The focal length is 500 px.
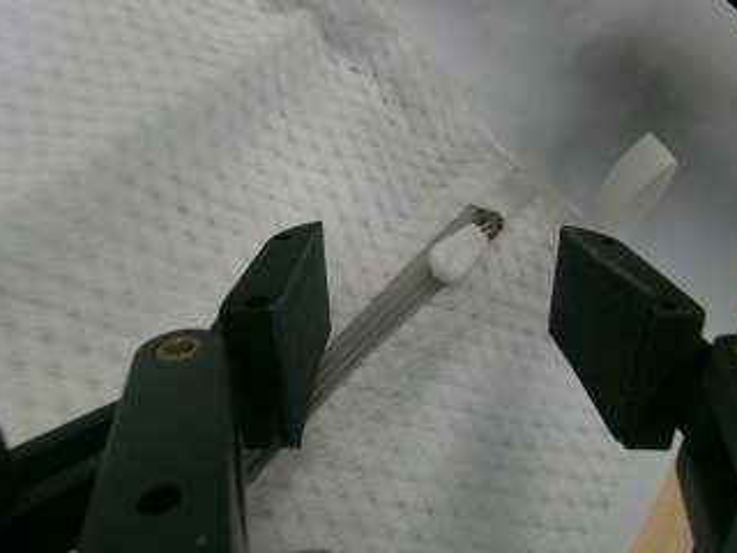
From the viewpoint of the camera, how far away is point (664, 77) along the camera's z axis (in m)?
0.211

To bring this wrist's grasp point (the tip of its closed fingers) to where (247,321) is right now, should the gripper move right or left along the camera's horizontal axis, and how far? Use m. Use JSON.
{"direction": "left", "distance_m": 0.031}

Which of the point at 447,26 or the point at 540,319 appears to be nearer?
the point at 540,319

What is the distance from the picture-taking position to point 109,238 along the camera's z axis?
12.9 cm

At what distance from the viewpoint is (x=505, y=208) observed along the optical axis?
0.528 feet

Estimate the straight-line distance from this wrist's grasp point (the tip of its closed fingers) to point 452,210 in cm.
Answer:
5.5

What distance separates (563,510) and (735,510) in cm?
8.2

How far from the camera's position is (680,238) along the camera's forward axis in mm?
181

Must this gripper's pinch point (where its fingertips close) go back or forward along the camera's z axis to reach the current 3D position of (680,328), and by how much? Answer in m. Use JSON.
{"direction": "back", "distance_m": 0.034}

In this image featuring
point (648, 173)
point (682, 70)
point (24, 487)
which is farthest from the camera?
point (682, 70)

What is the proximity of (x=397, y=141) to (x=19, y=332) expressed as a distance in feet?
0.369

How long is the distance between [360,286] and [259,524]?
64mm

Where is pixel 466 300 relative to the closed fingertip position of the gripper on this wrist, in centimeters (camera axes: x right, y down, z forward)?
(1.6, 1.2, 4.1)

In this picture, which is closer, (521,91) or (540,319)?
(540,319)

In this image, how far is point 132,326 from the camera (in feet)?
0.406

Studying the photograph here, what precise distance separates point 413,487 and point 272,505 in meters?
0.035

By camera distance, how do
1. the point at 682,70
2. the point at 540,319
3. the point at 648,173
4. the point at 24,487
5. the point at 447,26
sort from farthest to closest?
the point at 682,70
the point at 447,26
the point at 540,319
the point at 648,173
the point at 24,487

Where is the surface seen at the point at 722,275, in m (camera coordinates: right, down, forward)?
(0.135, 0.000, 0.180)

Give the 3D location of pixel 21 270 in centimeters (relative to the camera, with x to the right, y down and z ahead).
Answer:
(-8.0, -0.1, 12.2)

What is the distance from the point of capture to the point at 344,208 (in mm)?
149

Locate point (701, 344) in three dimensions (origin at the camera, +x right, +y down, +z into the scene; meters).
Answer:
(0.052, 0.011, 0.074)

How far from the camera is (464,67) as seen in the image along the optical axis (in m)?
0.180

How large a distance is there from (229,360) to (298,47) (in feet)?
0.398

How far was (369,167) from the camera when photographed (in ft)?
0.512

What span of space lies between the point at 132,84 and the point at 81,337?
0.071m

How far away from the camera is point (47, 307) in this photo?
121mm

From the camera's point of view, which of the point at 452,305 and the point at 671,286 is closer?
the point at 671,286
